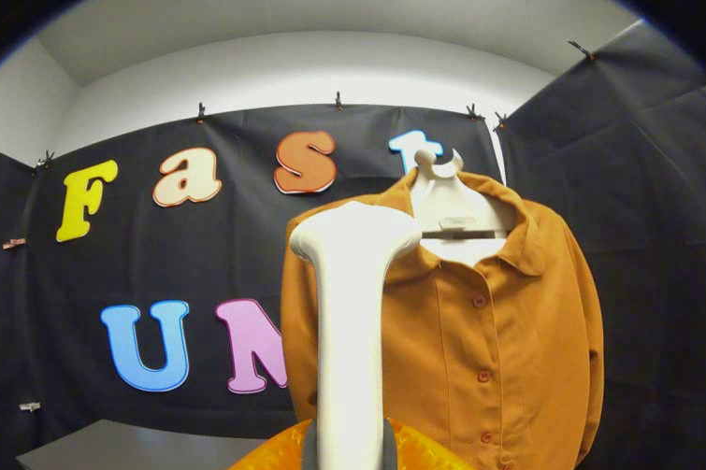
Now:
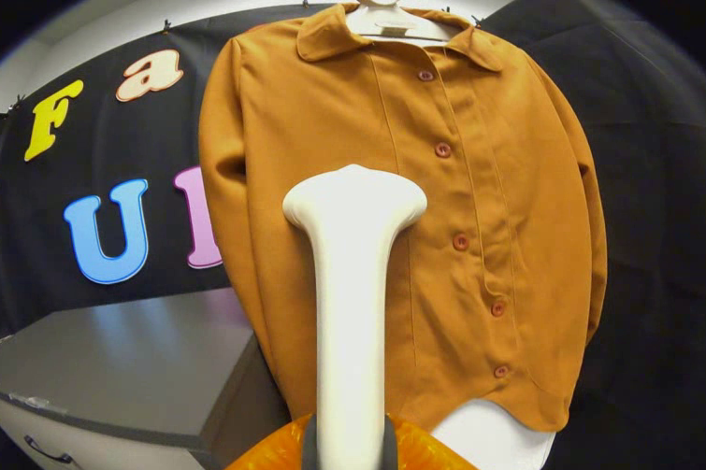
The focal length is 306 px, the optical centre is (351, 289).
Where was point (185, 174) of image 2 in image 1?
[226, 306]
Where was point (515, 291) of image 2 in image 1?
[526, 463]
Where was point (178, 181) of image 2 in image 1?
[219, 312]
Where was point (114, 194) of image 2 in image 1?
[154, 310]
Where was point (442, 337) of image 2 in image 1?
out of view
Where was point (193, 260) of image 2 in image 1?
[233, 386]
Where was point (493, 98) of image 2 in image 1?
[531, 310]
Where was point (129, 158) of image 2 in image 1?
[168, 273]
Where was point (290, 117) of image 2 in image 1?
hidden
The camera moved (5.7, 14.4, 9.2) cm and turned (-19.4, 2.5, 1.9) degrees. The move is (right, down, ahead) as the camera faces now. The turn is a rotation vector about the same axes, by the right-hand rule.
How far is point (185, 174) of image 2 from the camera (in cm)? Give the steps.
In image 1: (226, 306)
Lens distortion: too large to triangulate
Estimated depth ≈ 68.0 cm
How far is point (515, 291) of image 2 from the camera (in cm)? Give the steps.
In image 1: (526, 463)
Lens distortion: too large to triangulate
Estimated depth ≈ 28.6 cm
